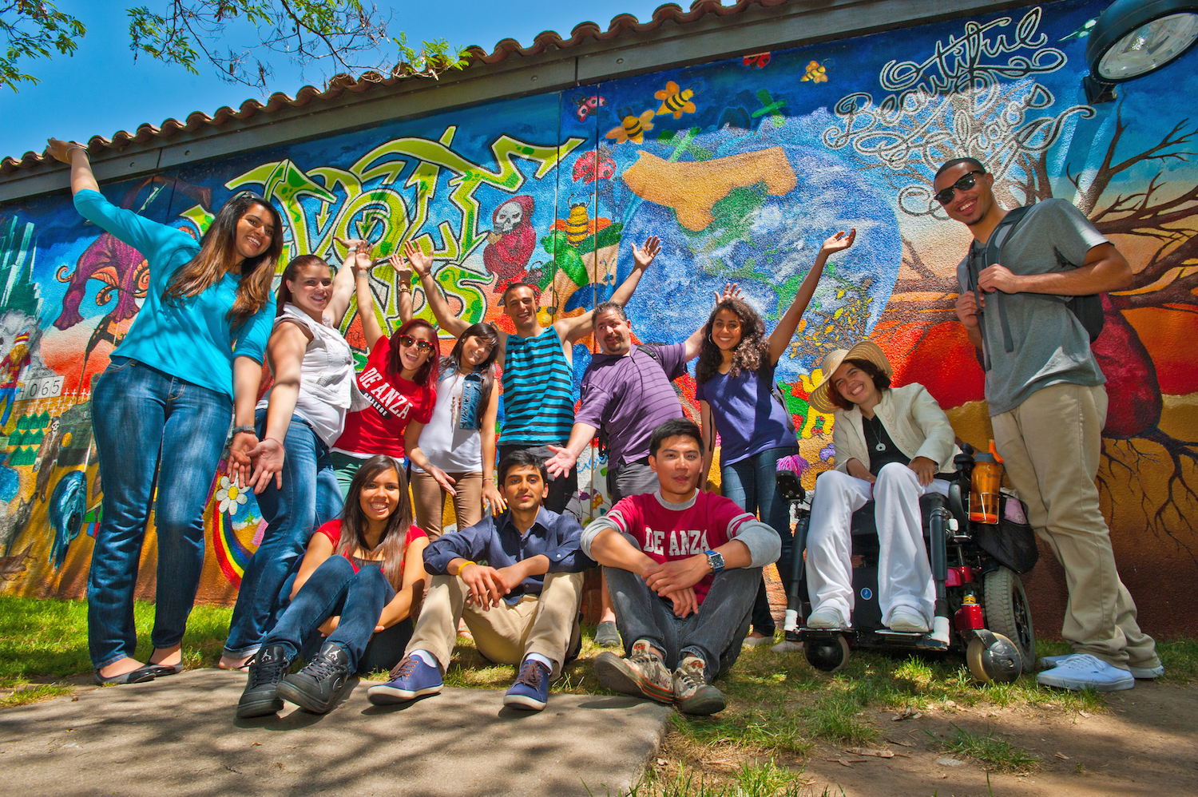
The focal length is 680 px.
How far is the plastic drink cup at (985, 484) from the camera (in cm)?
277.7
